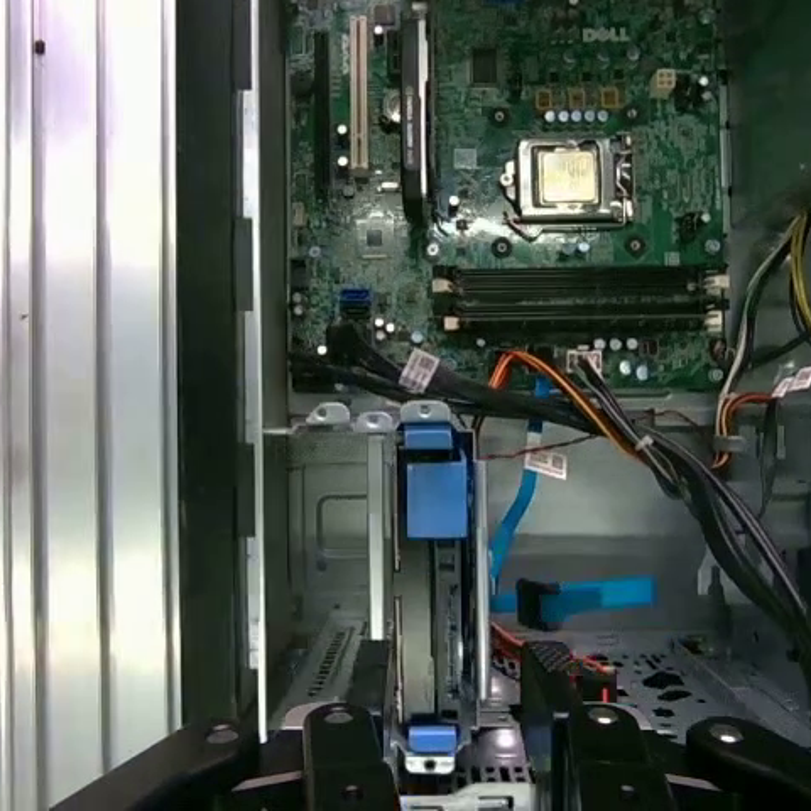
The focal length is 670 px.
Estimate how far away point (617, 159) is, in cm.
37.5
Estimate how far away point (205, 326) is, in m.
0.222
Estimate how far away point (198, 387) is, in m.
0.222
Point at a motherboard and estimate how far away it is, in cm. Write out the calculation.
Position in the image: (509, 168)
Endpoints: (291, 195), (725, 195)
Span in the image = 725 - 291 = 434 px
Physical span: about 24.7 cm
Depth = focal length * physical span / span in the image = 670 * 24.7 / 434 = 38.1 cm
